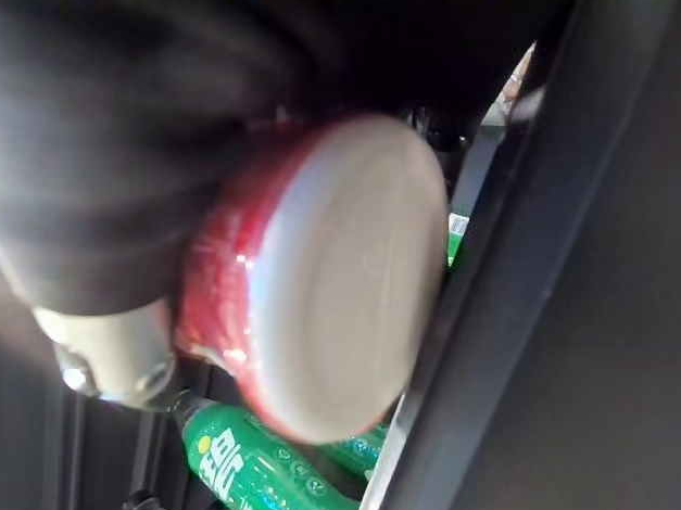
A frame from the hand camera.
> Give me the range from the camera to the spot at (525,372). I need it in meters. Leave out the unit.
0.070
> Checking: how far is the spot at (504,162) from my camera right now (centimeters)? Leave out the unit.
7.8
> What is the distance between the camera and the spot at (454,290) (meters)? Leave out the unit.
0.076
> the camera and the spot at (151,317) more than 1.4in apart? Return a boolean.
True
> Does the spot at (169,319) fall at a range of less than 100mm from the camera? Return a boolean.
True
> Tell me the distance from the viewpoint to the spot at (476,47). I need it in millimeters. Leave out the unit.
69
